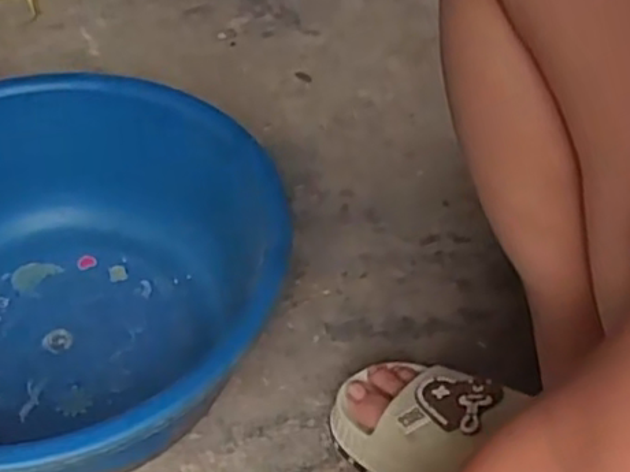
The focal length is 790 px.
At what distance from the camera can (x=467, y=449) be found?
1.799ft

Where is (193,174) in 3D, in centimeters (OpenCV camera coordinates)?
(-11.5, -5.7, 73.2)

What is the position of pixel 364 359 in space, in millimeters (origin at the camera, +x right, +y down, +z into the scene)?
(42, 110, 705)

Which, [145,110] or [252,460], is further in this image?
[145,110]

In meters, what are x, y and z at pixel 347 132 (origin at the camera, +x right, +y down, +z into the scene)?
(0.032, -0.115, 0.915)

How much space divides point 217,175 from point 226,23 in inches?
16.78

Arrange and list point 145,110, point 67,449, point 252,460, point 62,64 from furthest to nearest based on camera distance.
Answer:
point 62,64 > point 145,110 > point 252,460 > point 67,449

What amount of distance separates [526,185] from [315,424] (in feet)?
1.058

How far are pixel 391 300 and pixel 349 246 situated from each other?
0.235 feet

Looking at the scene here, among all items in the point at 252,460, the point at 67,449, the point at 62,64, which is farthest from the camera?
the point at 62,64

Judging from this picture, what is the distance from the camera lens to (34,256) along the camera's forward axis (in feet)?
2.479

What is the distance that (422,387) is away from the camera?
594 mm

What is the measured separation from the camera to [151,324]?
0.703 meters

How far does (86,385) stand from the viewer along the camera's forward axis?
0.658m

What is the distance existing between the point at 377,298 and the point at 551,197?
0.374m

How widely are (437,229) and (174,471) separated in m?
0.364

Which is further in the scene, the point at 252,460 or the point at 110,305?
the point at 110,305

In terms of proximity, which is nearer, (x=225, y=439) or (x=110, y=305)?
(x=225, y=439)

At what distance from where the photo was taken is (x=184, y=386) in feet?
1.623

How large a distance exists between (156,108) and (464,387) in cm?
36.6

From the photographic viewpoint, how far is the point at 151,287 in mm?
736

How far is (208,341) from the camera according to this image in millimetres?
689

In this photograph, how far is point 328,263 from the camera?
2.526 feet
